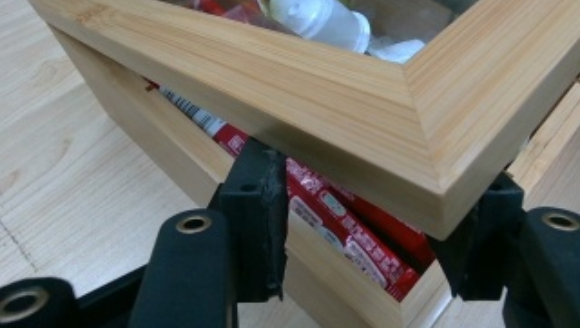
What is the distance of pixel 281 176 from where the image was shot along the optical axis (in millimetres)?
95

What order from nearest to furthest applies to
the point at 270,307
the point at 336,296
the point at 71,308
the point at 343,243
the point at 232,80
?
1. the point at 71,308
2. the point at 232,80
3. the point at 336,296
4. the point at 343,243
5. the point at 270,307

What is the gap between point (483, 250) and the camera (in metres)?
0.08

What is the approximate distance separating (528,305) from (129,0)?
0.591ft

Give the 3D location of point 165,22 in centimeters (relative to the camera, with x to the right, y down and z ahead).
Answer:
(-4.4, -5.0, 14.5)

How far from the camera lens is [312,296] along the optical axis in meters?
0.16

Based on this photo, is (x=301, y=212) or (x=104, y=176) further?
(x=104, y=176)

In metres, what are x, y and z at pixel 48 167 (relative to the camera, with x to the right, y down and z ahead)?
(-0.145, 0.002, 0.251)

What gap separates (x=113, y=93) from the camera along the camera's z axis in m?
0.20

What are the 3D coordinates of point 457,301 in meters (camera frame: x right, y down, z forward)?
(0.085, 0.070, 0.191)

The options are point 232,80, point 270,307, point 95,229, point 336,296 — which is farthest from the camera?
point 95,229

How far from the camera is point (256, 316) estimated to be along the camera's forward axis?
0.19 metres

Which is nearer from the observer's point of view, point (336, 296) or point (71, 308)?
point (71, 308)

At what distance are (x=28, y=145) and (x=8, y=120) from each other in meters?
0.03

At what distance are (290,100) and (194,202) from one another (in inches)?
6.15

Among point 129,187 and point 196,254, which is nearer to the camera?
point 196,254

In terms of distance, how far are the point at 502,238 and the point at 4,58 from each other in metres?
0.35

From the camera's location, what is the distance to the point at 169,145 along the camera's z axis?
0.18 metres

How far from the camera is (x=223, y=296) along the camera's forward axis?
0.193 ft

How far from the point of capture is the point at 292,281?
168mm

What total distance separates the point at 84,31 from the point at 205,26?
7.2cm

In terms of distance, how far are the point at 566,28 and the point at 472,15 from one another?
21 mm

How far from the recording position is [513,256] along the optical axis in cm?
7.3
